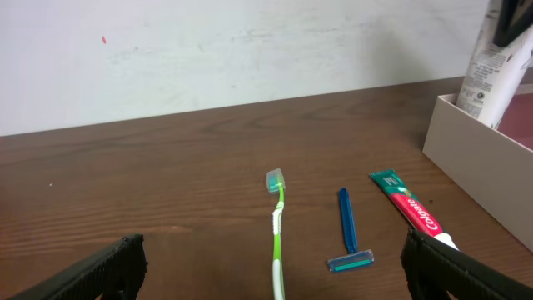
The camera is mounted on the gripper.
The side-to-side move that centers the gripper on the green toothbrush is 9 millimetres right.
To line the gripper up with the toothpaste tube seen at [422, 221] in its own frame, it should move 161 millimetres right and 116 millimetres down.
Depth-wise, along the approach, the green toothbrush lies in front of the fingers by 248 millimetres.
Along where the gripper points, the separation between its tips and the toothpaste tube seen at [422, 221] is 148 millimetres.
